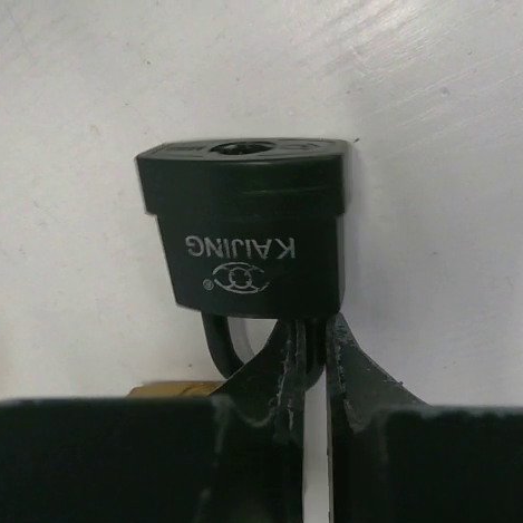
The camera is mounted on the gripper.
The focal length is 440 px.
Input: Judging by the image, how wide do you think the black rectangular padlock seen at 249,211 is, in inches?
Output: 2 inches
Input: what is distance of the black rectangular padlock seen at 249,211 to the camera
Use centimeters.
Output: 11 centimeters
